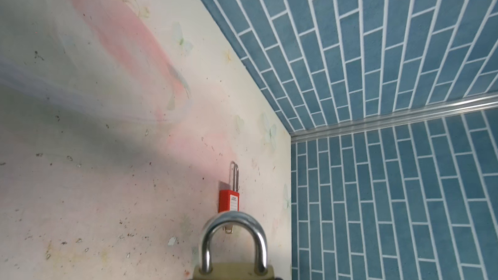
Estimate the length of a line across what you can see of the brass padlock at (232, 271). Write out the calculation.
Actual size ≈ 3.4 cm
Edge pixels: (194, 271), (273, 271)
Apparent size = 273 - 194 = 79 px
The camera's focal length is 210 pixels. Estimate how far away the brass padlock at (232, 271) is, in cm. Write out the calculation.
Depth = focal length * actual size / apparent size = 210 * 3.4 / 79 = 9.0 cm
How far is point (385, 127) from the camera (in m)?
0.715
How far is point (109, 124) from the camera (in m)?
0.223
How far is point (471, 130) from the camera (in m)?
0.598
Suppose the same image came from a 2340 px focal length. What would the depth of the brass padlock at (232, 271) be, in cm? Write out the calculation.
Depth = focal length * actual size / apparent size = 2340 * 3.4 / 79 = 100.7 cm
